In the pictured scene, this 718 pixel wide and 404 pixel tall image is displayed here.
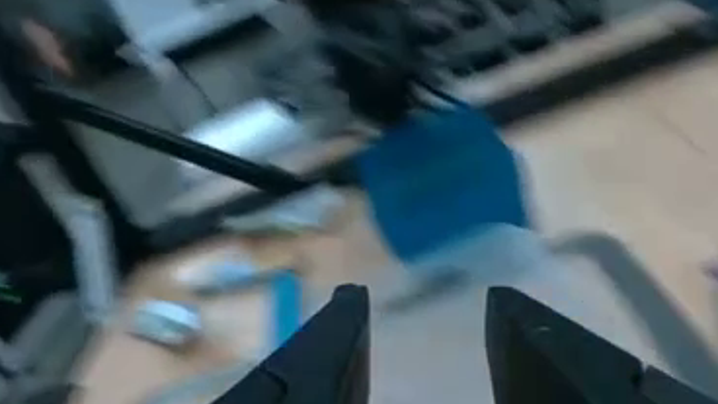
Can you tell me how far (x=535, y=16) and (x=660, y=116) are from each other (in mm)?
1832

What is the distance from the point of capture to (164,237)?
31.31 inches

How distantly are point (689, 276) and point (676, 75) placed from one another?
13.00 inches

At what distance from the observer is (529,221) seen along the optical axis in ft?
1.654

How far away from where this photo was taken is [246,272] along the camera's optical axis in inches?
25.38

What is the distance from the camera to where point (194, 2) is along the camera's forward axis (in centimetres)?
494.5

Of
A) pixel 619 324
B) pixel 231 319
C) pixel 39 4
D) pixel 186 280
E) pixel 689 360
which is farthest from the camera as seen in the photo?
pixel 39 4

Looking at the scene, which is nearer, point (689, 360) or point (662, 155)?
point (689, 360)

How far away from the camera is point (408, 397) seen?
411 millimetres

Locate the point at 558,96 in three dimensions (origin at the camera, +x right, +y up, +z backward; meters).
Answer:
(0.219, 0.115, -0.690)

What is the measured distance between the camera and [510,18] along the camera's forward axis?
2308 mm

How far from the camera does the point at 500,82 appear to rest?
0.797 metres

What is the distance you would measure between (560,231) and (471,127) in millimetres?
151

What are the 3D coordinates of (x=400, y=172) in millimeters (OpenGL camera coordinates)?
(40, 27, -595)

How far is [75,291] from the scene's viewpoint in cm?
83.8

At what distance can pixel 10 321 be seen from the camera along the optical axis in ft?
2.785

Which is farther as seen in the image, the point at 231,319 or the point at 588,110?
the point at 588,110

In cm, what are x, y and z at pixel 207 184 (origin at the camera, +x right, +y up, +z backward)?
(-21.4, 2.5, -90.3)

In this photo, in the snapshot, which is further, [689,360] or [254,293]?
[254,293]

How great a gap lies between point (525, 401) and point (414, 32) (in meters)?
0.467

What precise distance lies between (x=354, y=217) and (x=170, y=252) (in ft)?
0.847

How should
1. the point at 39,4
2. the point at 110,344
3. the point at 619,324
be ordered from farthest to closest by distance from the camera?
the point at 39,4 → the point at 110,344 → the point at 619,324

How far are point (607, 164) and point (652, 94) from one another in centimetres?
13.6
